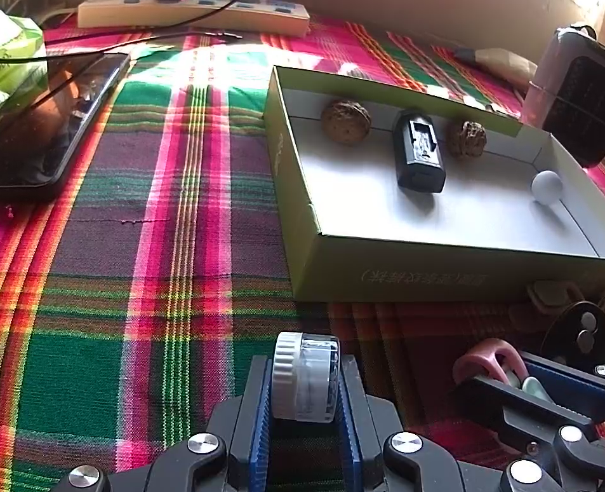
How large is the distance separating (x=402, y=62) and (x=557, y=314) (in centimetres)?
35.8

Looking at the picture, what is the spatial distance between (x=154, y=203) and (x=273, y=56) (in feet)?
0.704

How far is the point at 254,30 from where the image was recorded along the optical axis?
1.208 ft

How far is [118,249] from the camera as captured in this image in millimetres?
149

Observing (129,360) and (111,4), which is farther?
(111,4)

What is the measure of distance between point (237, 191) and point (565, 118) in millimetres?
320

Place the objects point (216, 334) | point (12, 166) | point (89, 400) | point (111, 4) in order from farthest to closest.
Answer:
point (111, 4) > point (12, 166) > point (216, 334) > point (89, 400)

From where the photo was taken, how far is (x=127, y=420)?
0.345 feet

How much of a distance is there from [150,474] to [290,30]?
1.363 feet

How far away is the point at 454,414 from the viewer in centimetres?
13.0

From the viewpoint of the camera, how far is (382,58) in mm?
399

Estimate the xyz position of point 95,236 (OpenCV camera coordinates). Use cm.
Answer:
(-8.8, -0.5, 15.0)

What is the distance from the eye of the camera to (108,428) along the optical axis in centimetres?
10.2

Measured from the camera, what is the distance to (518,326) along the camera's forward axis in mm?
165

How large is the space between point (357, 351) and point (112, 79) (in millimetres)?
224

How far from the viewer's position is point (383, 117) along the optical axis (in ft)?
0.827

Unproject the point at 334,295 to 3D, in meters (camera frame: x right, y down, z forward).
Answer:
(0.012, 0.019, 0.147)

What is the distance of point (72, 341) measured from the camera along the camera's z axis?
0.117 m

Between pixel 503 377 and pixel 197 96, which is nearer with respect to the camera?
pixel 503 377

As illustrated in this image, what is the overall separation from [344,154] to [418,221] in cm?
6.1

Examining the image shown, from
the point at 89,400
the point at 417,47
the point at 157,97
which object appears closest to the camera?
the point at 89,400

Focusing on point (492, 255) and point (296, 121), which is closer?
point (492, 255)

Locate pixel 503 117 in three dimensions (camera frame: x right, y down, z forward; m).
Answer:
(0.154, -0.101, 0.263)
